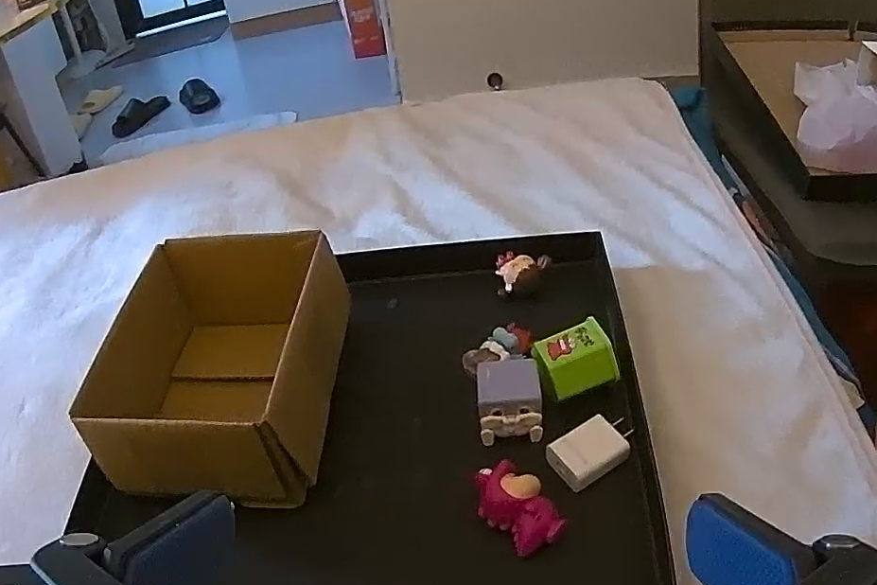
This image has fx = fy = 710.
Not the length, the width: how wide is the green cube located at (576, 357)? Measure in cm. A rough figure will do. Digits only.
5
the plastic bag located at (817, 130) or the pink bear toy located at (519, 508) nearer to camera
pink bear toy
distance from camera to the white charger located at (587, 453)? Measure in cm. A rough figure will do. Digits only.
48
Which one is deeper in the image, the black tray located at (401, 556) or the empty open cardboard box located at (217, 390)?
empty open cardboard box
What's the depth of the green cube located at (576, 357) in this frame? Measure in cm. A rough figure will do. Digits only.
50
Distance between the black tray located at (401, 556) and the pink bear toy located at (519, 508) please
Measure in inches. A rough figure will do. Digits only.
3
